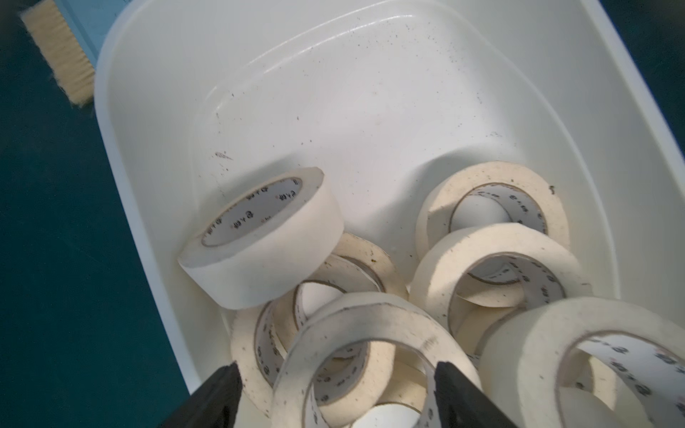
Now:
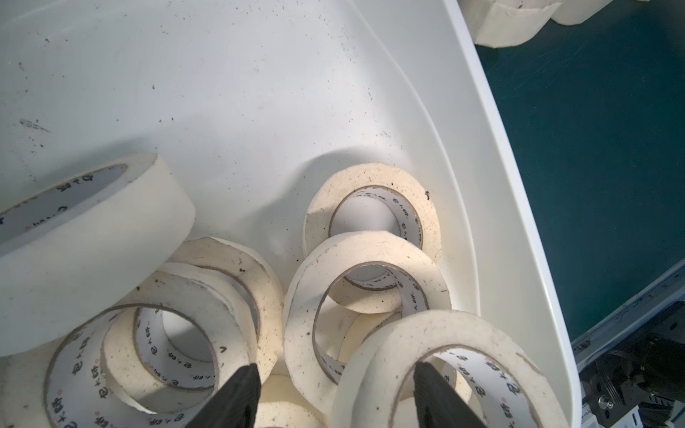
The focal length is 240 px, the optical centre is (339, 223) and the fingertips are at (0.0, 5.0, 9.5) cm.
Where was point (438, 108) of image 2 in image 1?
[568, 102]
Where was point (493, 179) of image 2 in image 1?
[645, 168]
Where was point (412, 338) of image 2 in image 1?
[567, 320]
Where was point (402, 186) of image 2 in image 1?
[524, 182]
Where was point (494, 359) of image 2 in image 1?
[668, 350]
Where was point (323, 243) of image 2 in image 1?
[448, 236]
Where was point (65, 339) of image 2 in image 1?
[266, 304]
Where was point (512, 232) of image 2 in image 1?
[672, 224]
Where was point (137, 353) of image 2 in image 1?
[295, 324]
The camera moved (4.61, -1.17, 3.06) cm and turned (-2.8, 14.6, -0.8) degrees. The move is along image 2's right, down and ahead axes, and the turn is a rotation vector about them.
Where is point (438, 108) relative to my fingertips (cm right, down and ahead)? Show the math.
Same point in image 1: (568, 102)
Lens distortion: small
Without the rotation = (568, 102) rotated by (2.8, -14.6, 0.8) degrees = (477, 112)
Parallax in x = 477 − 438 = 39 px
Pixels from centre = 477 − 339 = 138 px
Depth = (focal length × move right − pixels from centre × move ahead) ÷ parallax = (240 × 4.61 − 138 × 3.06) ÷ 39 = (1106.4 − 422.28) ÷ 39 = 684.12 ÷ 39 = 17.5 cm
Right of the camera ≈ 7.3 cm
Down from the camera ≈ -7.9 cm
Offset = (right, down, depth) − fingertips = (7.3, -7.9, 17.5) − (0.0, 5.0, 9.5) = (7.3, -12.9, 8.0) cm
Between the fingers? no
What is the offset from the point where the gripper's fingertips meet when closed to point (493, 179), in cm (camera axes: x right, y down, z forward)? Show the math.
Same point in image 1: (645, 168)
Lens distortion: small
Without the rotation = (645, 168) rotated by (2.8, -14.6, 0.8) degrees = (524, 172)
Parallax in x = 524 − 493 = 31 px
Pixels from centre = 524 − 339 = 185 px
Depth = (focal length × move right − pixels from centre × move ahead) ÷ parallax = (240 × 4.61 − 185 × 3.06) ÷ 31 = (1106.4 − 566.1) ÷ 31 = 540.3 ÷ 31 = 17.4 cm
Right of the camera ≈ 11.2 cm
Down from the camera ≈ -3.0 cm
Offset = (right, down, depth) − fingertips = (11.2, -3.0, 17.4) − (0.0, 5.0, 9.5) = (11.2, -8.0, 7.9) cm
Between the fingers? no
